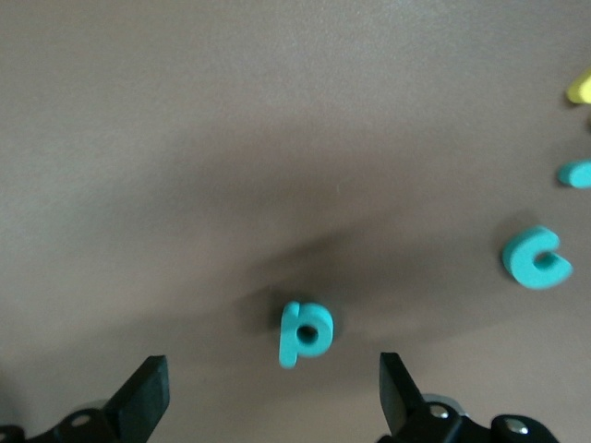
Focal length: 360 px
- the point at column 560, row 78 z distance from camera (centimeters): 12.9
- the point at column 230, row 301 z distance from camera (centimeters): 17.1
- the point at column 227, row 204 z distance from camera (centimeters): 15.5
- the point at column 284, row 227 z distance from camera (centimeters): 15.7
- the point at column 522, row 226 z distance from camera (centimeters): 14.8
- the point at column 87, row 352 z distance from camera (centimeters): 18.9
